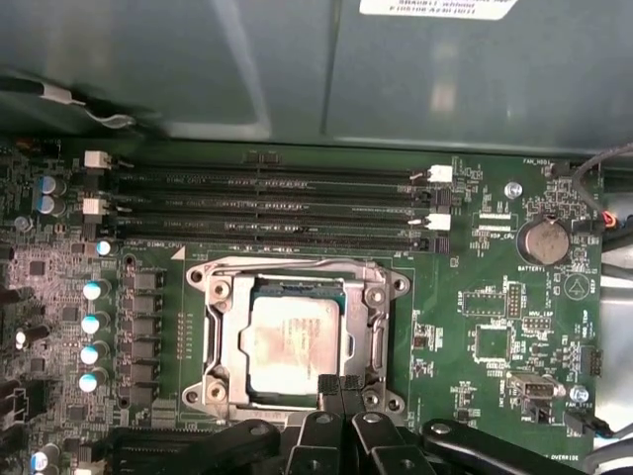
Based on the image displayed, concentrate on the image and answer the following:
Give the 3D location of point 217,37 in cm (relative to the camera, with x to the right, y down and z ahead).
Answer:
(-2.4, -5.2, 9.8)

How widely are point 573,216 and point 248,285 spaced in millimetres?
155

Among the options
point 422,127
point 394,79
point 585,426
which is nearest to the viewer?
point 394,79

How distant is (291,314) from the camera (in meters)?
0.17

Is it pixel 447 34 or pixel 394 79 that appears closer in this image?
pixel 447 34

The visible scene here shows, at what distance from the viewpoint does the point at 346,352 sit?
0.575 feet

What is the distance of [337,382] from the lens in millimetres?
150

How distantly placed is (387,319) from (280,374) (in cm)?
5.4

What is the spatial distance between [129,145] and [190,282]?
7.0cm

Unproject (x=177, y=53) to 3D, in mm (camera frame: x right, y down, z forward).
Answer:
(-39, -53, 110)

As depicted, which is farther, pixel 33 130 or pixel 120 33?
pixel 33 130

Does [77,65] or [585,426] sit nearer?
[77,65]

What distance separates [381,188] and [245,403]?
11.5 centimetres

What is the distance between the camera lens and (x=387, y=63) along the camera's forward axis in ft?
0.34

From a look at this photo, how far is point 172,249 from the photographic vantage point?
0.595 ft

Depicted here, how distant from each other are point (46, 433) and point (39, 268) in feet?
0.25

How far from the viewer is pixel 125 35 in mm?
101

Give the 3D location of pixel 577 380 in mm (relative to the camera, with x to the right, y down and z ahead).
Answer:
(124, 66, 184)

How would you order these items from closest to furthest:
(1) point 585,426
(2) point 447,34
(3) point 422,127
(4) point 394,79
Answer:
1. (2) point 447,34
2. (4) point 394,79
3. (3) point 422,127
4. (1) point 585,426

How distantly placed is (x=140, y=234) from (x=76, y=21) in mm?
98

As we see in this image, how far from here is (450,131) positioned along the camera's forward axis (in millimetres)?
160

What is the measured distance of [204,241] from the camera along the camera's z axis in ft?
0.59

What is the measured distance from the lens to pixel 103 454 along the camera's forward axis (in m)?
0.17
